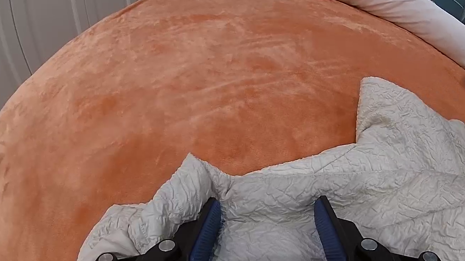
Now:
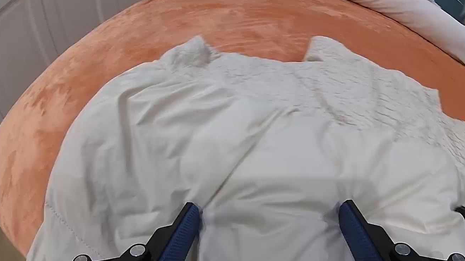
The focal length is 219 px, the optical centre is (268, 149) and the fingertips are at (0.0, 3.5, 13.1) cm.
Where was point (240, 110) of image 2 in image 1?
out of view
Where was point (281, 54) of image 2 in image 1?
[315, 98]
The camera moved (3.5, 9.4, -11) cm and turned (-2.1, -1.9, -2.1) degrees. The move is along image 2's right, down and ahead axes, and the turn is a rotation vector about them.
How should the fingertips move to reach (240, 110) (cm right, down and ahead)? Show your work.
In image 1: out of view, so can't triangulate
Estimated depth ≈ 13.7 cm
Right of the camera = (x − centre x) × depth ÷ focal length = (240 − 268) × 13.7 ÷ 219 = -1.8 cm
Down from the camera = (y − centre y) × depth ÷ focal length = (110 − 149) × 13.7 ÷ 219 = -2.4 cm
Offset = (right, down, depth) − fingertips = (-1.8, -2.4, 13.7) − (0.0, 3.5, 13.1) = (-1.8, -5.9, 0.6) cm
Between the fingers? no
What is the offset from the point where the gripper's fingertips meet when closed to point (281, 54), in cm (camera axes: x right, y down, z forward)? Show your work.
In image 1: (315, 98)
Lens distortion: small
Without the rotation = (315, 98) rotated by (2.1, 1.9, 2.1) degrees = (325, 91)
Shift in x = 325 − 281 = 44 px
Pixels from centre = 325 − 268 = 57 px
Depth = (focal length × move right − pixels from centre × move ahead) ÷ shift = (219 × 3.5 − 57 × (-11)) ÷ 44 = (766.5 − (-627)) ÷ 44 = 1393.5 ÷ 44 = 31.7 cm
Right of the camera ≈ 2.0 cm
Down from the camera ≈ -14.7 cm
Offset = (right, down, depth) − fingertips = (2.0, -14.7, 31.7) − (0.0, 3.5, 13.1) = (2.0, -18.2, 18.6) cm
Between the fingers? no
